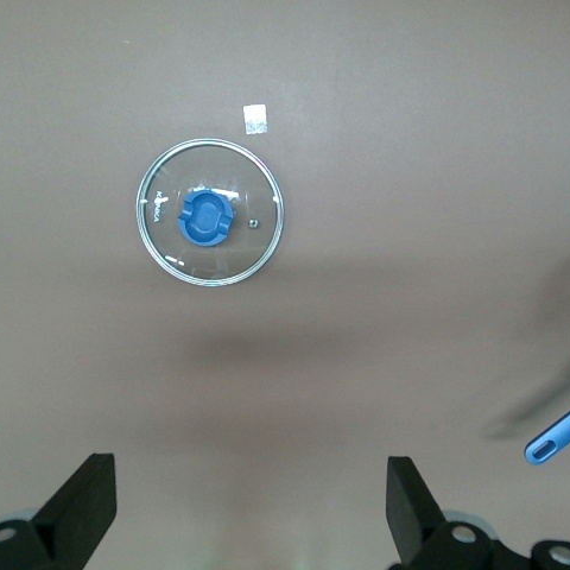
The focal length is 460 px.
[request] How far should I advance the hand so its fingertips are level with the small white tag at <254, 116>?
[reply] Around 37.8 cm forward.
[request] Up or down, going by the wrist camera, to point the end effector at the small white tag at <254, 116>?
[reply] Go up to aim at the small white tag at <254, 116>.
